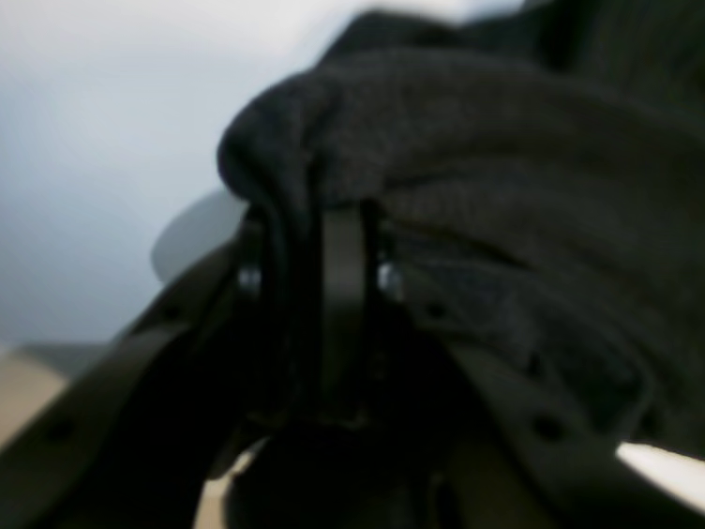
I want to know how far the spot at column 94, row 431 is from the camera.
Its depth is about 60 mm.
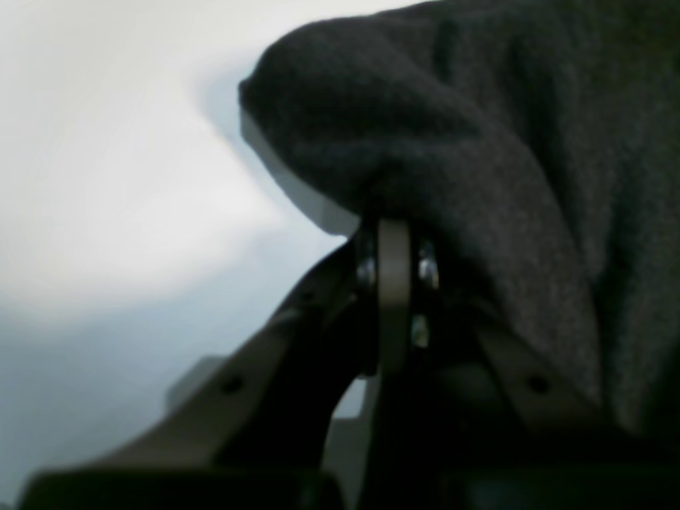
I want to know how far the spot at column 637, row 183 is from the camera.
Its depth is about 125 mm.
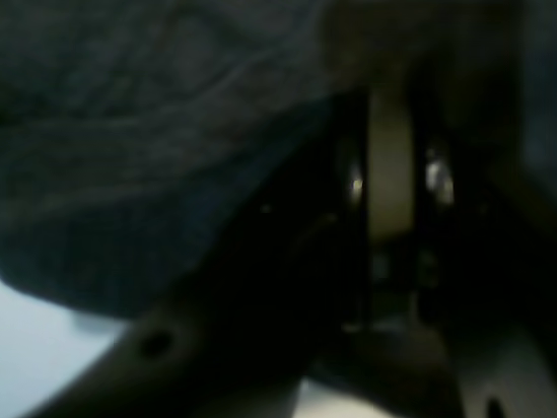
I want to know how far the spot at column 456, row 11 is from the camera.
Its depth is about 112 mm.
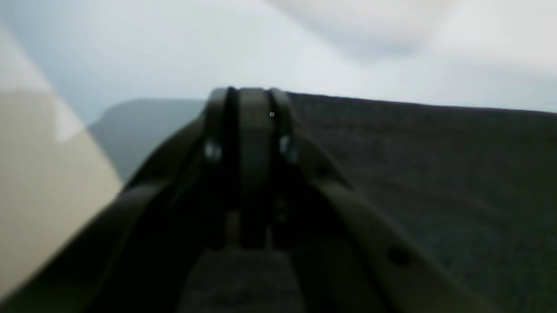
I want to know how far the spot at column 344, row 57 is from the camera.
Its depth is about 199 mm.
